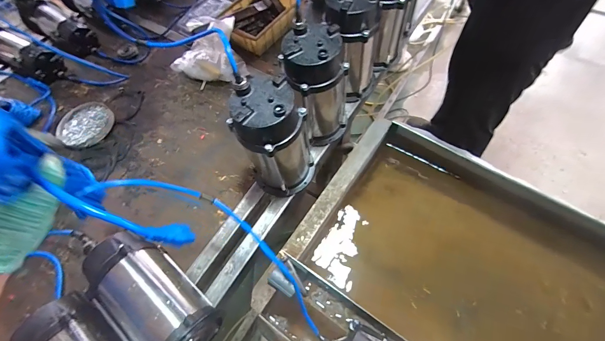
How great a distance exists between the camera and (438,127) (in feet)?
4.531

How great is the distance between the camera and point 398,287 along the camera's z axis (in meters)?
0.742

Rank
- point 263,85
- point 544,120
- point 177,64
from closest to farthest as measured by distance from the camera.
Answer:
point 263,85 < point 177,64 < point 544,120

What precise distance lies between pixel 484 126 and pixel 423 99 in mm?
580

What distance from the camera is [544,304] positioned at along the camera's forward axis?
27.14 inches

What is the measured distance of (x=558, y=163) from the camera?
1.432 meters

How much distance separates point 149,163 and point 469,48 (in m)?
1.160

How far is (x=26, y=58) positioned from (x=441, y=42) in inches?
81.31

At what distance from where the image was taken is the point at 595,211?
4.512ft

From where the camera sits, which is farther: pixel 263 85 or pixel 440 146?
pixel 440 146

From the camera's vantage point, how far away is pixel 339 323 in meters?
0.550

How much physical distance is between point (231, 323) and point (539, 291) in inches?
43.53

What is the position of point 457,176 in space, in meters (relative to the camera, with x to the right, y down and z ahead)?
(0.403, 0.015, 0.752)

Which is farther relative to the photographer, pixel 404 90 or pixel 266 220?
pixel 404 90

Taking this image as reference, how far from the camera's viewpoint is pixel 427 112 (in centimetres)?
156.7

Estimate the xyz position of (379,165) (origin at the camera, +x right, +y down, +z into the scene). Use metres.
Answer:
(0.219, -0.014, 0.821)

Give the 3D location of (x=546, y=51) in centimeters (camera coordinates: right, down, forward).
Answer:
(71.1, -34.5, 84.4)

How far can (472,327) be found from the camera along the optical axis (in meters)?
0.685

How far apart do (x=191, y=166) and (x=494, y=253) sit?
31.02 inches

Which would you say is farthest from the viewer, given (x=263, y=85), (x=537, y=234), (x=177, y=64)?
(x=177, y=64)

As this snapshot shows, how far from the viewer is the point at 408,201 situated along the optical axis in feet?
2.628

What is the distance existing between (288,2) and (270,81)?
1.899 feet

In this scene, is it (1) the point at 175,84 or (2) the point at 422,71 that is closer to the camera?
(1) the point at 175,84
